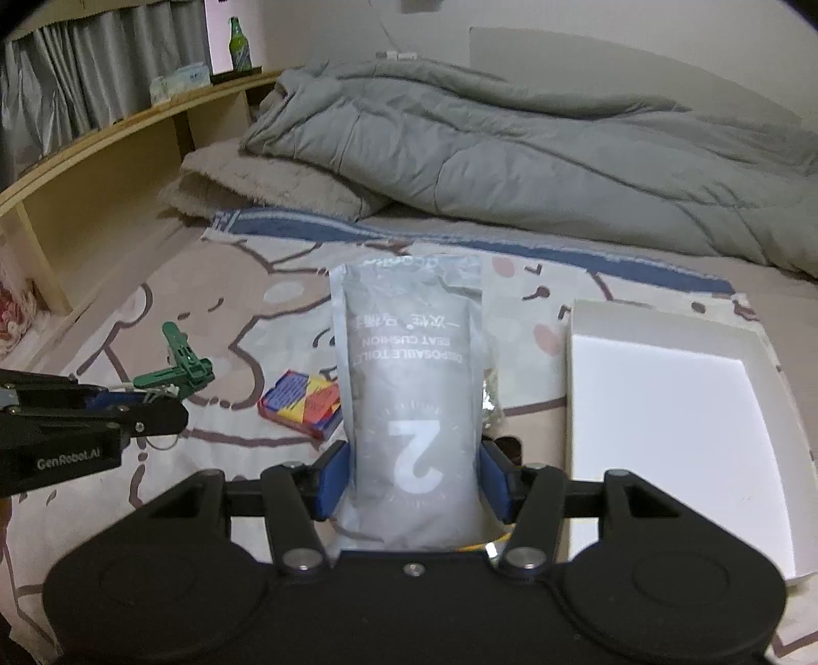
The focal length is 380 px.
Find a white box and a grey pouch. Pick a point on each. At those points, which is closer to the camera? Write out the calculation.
White box: pixel (685, 402), depth ≈ 33.8 cm
Grey pouch: pixel (407, 319), depth ≈ 14.5 cm
Depths: 14.5 < 33.8
Closer to the camera: grey pouch
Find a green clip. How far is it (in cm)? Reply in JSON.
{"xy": [191, 372], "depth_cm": 18.3}
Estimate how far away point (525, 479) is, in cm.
9.9
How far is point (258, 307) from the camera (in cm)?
51.3
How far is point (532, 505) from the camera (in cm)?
7.5
